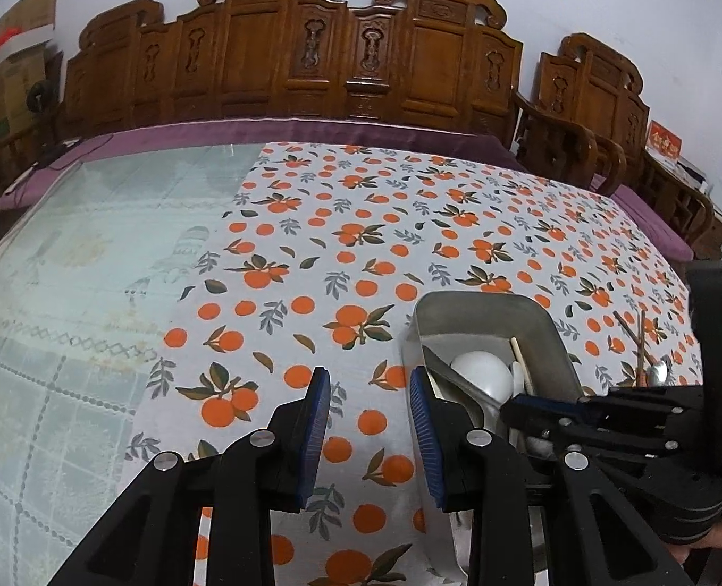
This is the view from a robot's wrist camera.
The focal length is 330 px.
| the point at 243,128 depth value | 965 millimeters |
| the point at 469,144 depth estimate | 1039 millimeters |
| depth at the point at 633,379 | 263 millimeters |
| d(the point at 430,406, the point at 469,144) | 1162 millimeters |
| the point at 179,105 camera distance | 1025 millimeters |
